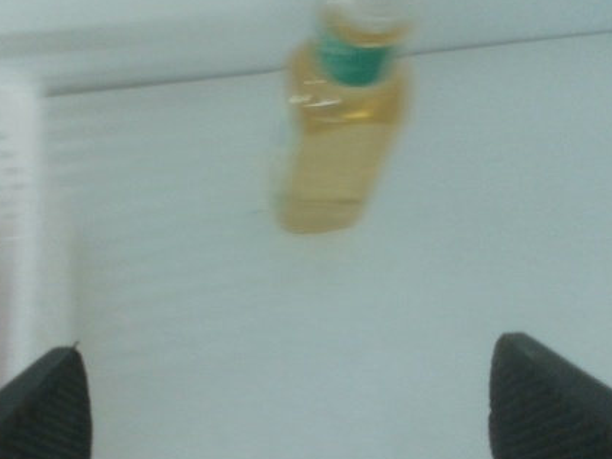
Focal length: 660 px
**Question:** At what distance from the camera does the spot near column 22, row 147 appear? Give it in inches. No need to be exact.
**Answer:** 13 inches

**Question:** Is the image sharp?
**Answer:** No, it's quite blurry

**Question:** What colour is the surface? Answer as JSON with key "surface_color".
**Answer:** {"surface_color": "white"}

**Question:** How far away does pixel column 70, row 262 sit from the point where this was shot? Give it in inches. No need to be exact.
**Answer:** 16 inches

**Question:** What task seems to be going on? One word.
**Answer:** Grasping

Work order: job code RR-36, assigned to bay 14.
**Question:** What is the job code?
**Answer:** The job code is RR-36.

